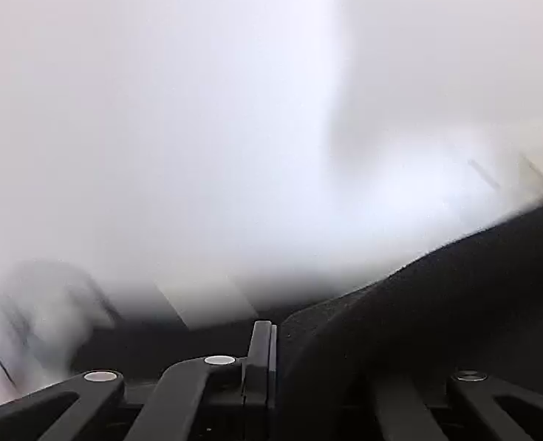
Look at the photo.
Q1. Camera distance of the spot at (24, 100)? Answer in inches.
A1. 23.1 inches

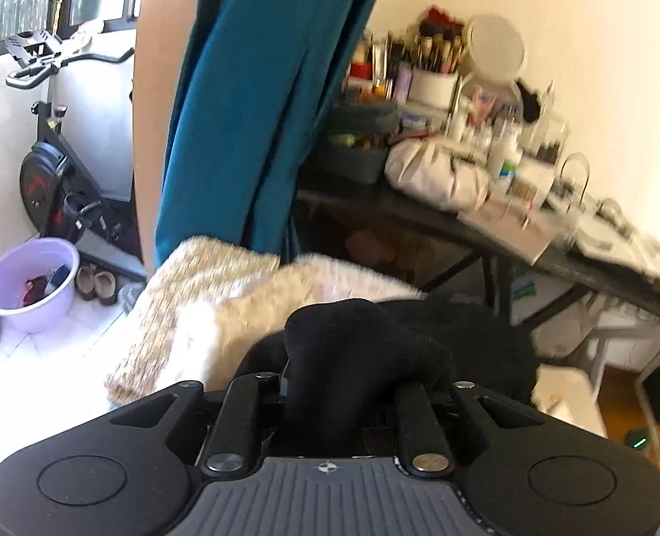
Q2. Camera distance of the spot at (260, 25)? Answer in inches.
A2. 13.7 inches

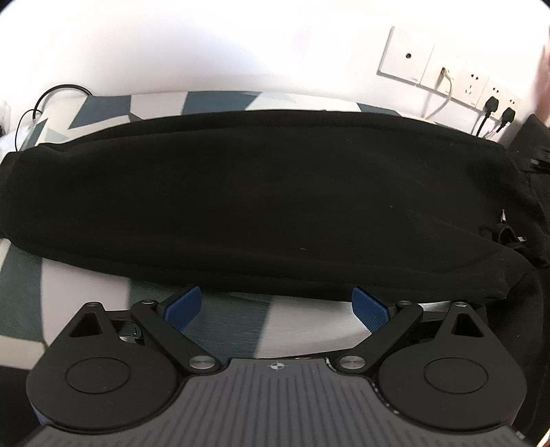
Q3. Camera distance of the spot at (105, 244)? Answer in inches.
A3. 6.4 inches

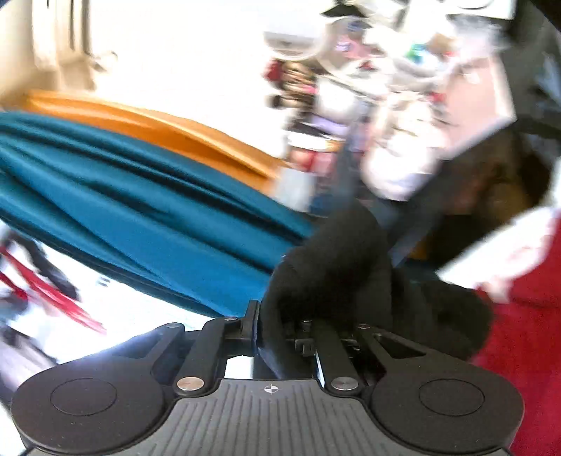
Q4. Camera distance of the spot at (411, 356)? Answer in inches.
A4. 2.7 inches

